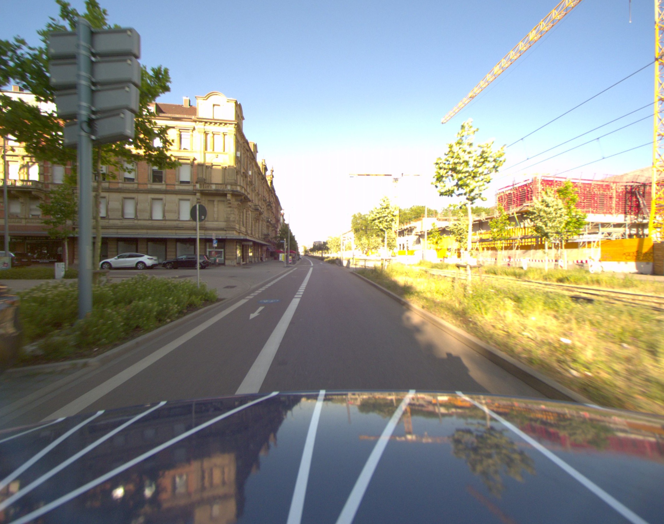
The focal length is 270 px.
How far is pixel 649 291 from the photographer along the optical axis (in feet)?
37.3

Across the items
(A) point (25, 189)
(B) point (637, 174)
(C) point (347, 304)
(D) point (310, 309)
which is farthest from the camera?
(B) point (637, 174)

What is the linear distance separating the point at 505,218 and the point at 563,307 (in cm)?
3341

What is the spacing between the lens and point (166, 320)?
5.75m

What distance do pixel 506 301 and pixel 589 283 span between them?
11.1m

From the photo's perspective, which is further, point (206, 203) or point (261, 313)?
point (206, 203)

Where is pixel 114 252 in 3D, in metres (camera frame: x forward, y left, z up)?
(27.44, 23.41, 0.97)

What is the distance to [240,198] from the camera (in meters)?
29.6

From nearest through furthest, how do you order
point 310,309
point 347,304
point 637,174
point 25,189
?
point 310,309 < point 347,304 < point 25,189 < point 637,174

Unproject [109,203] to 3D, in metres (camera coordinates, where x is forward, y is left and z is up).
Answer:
(27.25, 23.83, 6.19)

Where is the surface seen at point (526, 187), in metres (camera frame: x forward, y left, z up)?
(37.55, -26.75, 10.36)

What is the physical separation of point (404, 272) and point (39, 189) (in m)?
35.8

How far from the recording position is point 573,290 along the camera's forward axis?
508 inches

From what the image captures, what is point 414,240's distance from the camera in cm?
8078

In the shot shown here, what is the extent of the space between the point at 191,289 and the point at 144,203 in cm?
2617

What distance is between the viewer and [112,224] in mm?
27402

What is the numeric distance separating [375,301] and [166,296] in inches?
247

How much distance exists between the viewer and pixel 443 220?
235ft

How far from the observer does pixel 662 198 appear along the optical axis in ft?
118

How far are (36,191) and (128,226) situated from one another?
334 inches

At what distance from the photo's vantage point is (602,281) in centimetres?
1279

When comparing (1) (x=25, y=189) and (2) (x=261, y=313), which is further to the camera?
(1) (x=25, y=189)
